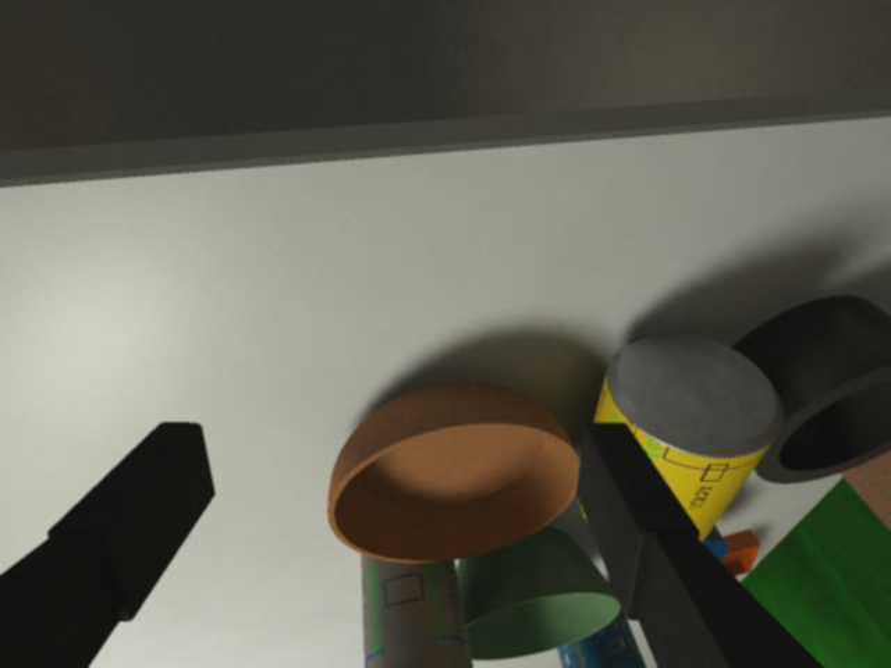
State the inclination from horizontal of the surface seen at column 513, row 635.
Approximately 77 deg

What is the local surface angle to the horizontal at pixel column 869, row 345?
Approximately 90 deg

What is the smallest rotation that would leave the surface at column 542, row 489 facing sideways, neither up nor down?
Approximately 13 deg

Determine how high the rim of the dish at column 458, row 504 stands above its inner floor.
Approximately 3.1 centimeters

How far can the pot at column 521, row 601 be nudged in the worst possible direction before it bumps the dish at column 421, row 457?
Approximately 4.1 centimeters

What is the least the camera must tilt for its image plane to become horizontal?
Approximately 43 deg

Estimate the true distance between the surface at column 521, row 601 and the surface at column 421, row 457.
Approximately 12.8 centimeters

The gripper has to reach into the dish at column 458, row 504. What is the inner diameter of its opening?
Approximately 13.1 centimeters

